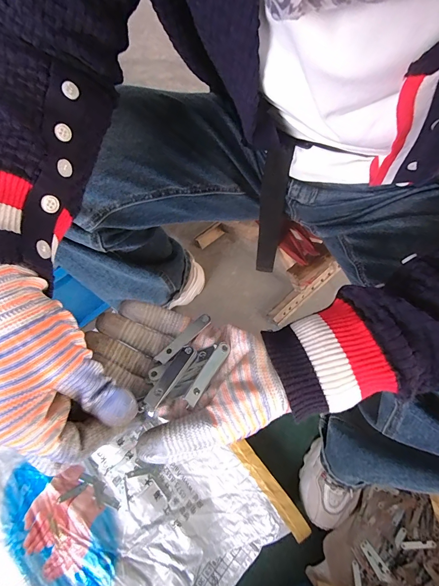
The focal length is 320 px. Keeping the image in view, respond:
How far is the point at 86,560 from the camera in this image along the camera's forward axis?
0.542 m

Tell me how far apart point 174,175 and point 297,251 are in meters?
0.243

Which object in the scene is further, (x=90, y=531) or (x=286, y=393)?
(x=90, y=531)

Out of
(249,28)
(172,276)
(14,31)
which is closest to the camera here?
(249,28)

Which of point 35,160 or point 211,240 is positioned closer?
point 35,160

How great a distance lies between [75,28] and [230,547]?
0.711 m

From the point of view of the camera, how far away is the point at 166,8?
0.216 metres

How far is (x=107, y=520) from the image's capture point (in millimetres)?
561

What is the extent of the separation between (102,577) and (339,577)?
404 mm

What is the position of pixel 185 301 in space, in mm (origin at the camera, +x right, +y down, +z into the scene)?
(-73, 19, 691)

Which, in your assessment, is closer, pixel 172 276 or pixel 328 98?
pixel 328 98

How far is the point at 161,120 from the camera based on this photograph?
34.2 centimetres

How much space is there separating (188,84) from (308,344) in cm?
101.7

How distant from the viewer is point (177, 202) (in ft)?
1.265

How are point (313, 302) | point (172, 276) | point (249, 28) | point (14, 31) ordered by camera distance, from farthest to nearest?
point (313, 302)
point (172, 276)
point (14, 31)
point (249, 28)

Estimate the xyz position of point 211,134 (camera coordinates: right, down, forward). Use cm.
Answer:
(-0.9, -19.0, 38.0)

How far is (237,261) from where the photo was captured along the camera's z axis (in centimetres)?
76.1

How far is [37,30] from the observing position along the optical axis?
0.205m

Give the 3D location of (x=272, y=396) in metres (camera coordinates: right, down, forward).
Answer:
(0.033, 0.065, 0.201)

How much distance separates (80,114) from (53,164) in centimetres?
5.5

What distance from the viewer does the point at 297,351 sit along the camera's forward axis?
0.216 meters

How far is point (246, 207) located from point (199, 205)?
7.4 centimetres

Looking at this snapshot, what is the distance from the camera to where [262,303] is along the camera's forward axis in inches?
28.52
